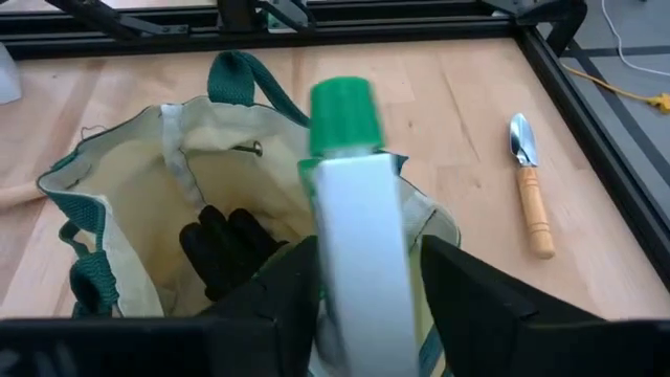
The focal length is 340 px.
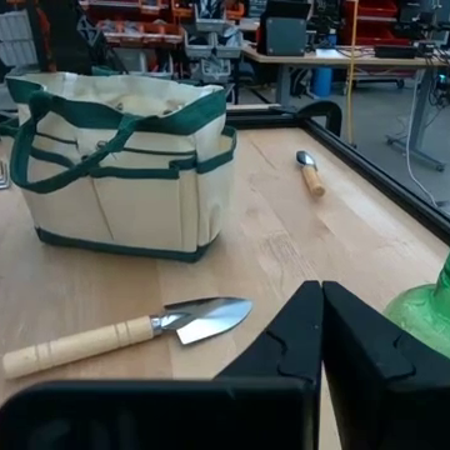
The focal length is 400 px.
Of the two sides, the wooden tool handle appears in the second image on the left.
